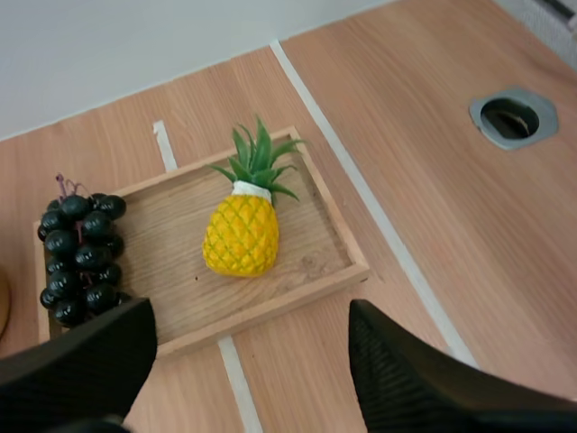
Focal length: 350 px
I'd like the distance from the camera to the tray seen at <338, 261>.
Answer: 29.7 cm
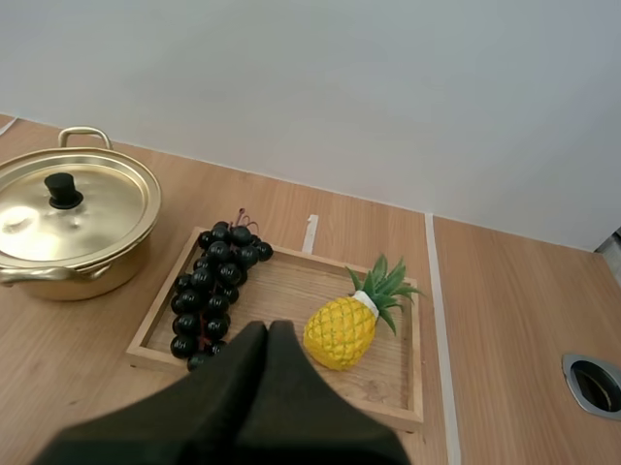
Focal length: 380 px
I'd like the distance from the camera to the grapes seen at <209, 282>.
Answer: 34.7 cm
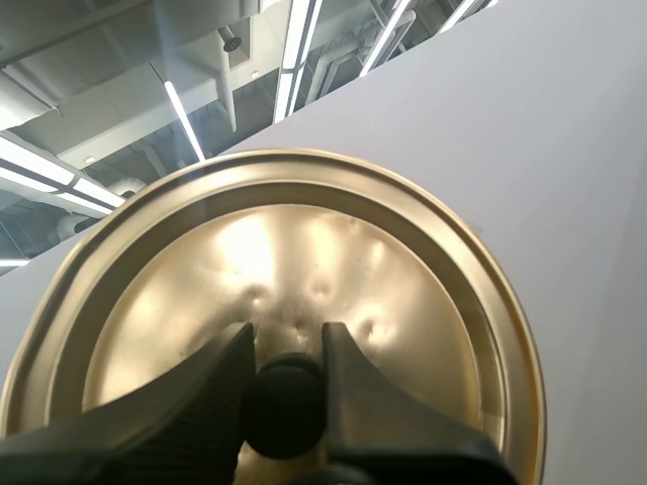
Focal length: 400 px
I'd like the distance from the camera to the point at <560, 220>.
Answer: 26.8 cm
